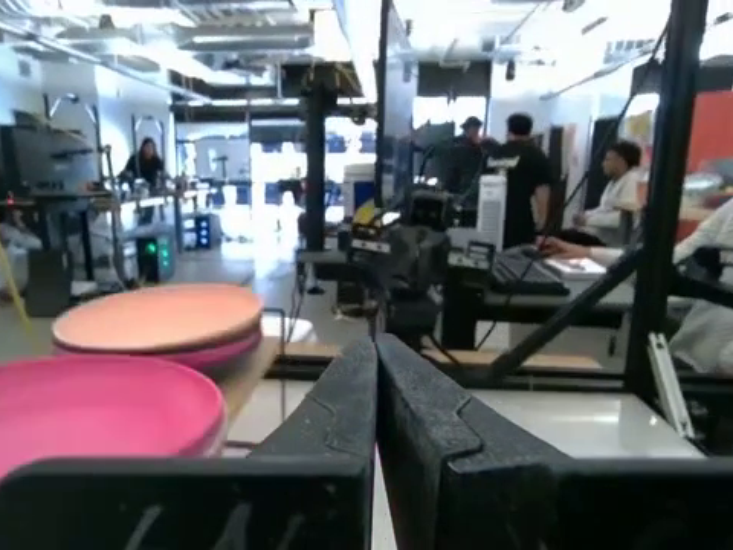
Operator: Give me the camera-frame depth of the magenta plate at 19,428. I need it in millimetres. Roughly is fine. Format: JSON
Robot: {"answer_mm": 293}
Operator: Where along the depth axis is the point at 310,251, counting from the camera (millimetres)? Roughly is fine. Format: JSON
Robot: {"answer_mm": 1200}
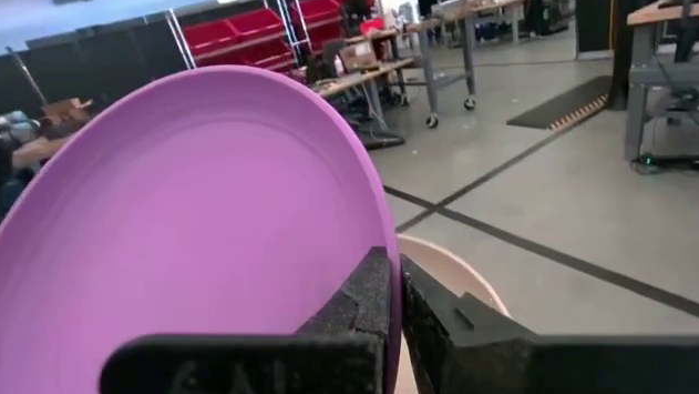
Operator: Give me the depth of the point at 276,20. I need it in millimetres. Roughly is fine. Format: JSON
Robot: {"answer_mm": 3698}
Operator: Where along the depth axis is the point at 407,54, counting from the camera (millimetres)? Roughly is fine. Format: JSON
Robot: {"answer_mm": 3414}
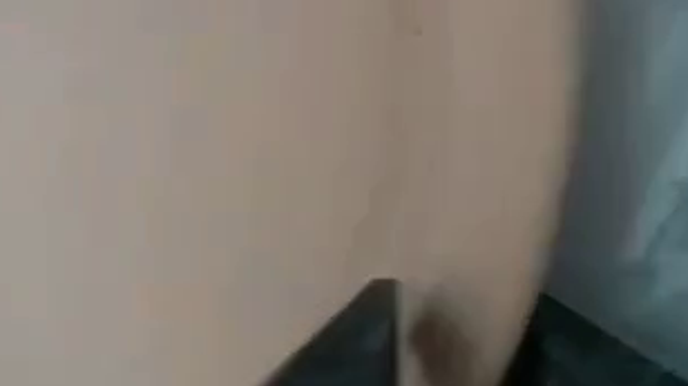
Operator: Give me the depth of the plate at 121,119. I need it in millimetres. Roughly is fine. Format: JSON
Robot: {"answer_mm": 153}
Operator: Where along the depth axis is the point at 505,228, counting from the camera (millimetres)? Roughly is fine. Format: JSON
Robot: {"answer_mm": 105}
